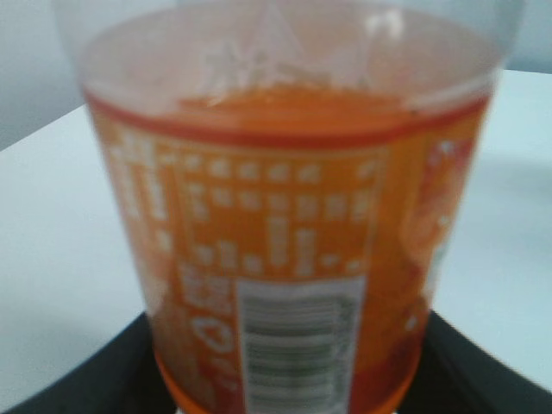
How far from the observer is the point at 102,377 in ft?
0.234

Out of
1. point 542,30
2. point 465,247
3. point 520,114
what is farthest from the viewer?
point 542,30

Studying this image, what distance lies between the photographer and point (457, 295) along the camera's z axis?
9.16 inches

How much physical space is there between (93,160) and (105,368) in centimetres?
31.7

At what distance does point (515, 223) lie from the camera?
27.9 centimetres

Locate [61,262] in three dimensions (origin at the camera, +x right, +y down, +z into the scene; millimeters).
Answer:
(-132, 43, 263)

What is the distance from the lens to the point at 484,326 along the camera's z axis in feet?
0.710

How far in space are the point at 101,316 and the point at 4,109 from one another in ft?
1.080

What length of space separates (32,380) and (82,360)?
0.022 meters

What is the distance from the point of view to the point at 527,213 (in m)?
0.288

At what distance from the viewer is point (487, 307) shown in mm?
226

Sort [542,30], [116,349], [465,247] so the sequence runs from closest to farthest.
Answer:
[116,349] < [465,247] < [542,30]

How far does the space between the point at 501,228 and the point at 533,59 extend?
33.4cm

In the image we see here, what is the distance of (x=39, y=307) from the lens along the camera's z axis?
9.23 inches

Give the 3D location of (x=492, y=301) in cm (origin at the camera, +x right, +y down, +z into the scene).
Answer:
(11.6, 5.8, 22.9)

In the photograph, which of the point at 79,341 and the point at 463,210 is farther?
the point at 463,210

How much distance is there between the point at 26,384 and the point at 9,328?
0.129 feet

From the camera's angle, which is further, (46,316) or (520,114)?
(520,114)

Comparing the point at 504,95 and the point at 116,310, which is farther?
the point at 504,95

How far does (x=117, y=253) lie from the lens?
268mm

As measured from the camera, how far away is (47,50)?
46.3cm

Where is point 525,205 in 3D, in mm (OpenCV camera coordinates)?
(171, 9, 294)

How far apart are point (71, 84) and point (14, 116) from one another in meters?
0.071
